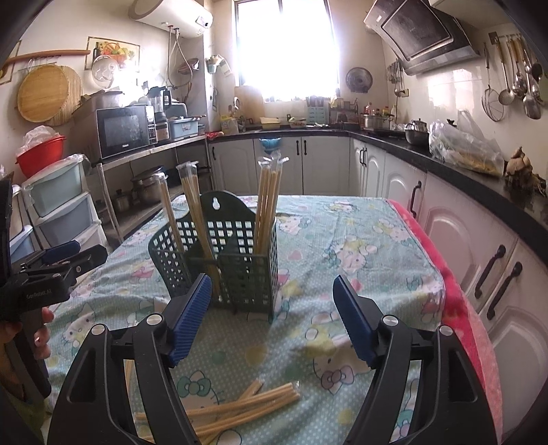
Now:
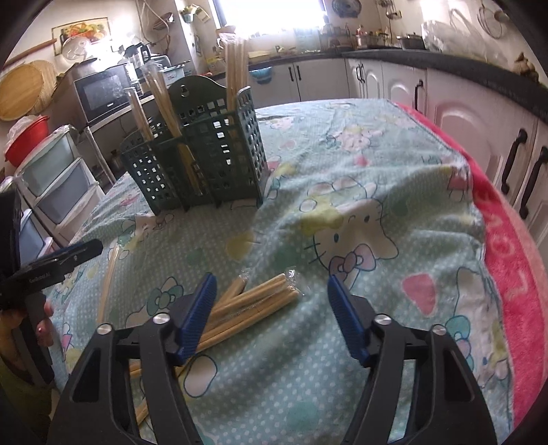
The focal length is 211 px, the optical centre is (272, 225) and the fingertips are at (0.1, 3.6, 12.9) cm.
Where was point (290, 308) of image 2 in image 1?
[293, 404]
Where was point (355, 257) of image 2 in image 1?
[340, 374]
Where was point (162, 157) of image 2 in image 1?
[192, 267]
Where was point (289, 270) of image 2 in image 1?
[295, 381]
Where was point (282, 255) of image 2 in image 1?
[290, 369]
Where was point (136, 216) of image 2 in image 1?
[154, 300]
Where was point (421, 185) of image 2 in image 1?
[399, 314]
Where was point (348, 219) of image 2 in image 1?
[339, 349]
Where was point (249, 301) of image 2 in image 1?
[265, 399]
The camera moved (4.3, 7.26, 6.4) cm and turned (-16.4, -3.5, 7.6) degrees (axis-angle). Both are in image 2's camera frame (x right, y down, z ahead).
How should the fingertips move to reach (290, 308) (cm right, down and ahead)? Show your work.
Match in image 1: (293, 404)
Lens distortion: too large to triangulate
Estimated depth: about 14.1 cm
Right of the camera: about 1.3 cm
Down from the camera: about 5.9 cm
From the fingertips = (right, down, depth) - fingertips = (1.3, 5.9, 14.1) - (0.1, 3.6, 12.9) = (1.2, 2.3, 1.2) cm
Between the fingers? no
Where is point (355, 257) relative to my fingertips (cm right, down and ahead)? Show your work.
Match in image 1: (340, 374)
Lens distortion: too large to triangulate
Estimated depth: about 15.2 cm
Right of the camera: about 6.4 cm
Down from the camera: about 2.5 cm
From the fingertips = (right, down, depth) - fingertips = (6.4, 2.5, 15.2) - (0.1, 3.6, 12.9) = (6.3, -1.1, 2.3) cm
Between the fingers? no
